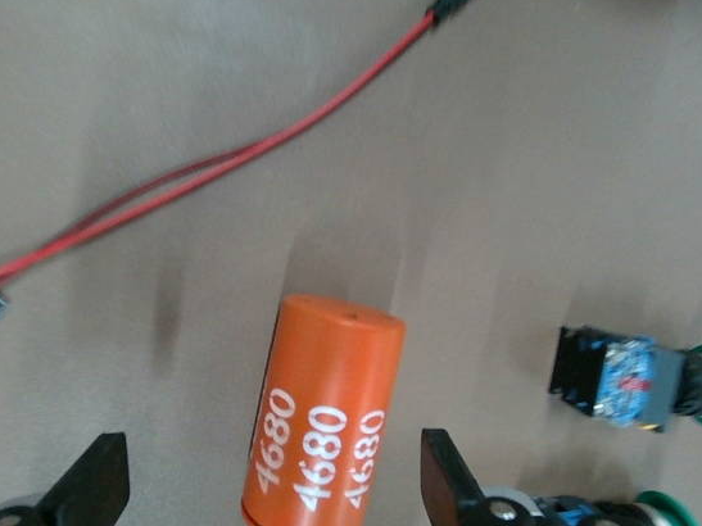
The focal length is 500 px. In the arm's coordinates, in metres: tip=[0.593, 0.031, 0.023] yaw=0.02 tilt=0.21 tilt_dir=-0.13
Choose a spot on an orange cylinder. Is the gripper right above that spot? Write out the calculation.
Orange cylinder: at (324, 434)
Where the gripper would land: (277, 442)
Gap right in the picture ≈ 0.014 m
Gap up in the picture ≈ 0.005 m
Picture right, in the arm's axes = (cos(yaw), sin(yaw)) = (cos(0.02), sin(0.02)) = (1.000, 0.020)
Picture up, in the arm's axes = (-sin(yaw), cos(yaw)) = (-0.020, 1.000)
Move = gap right × picture right + gap up × picture up = 0.014 × (1.000, 0.020) + 0.005 × (-0.020, 1.000) = (0.014, 0.005) m
Goal = tip + move = (0.593, 0.031) + (0.014, 0.005) = (0.607, 0.036) m
Distance to move = √(0.014² + 0.005²) = 0.015 m
Lined up (within 0.02 m)? 0.015 < 0.02, so yes
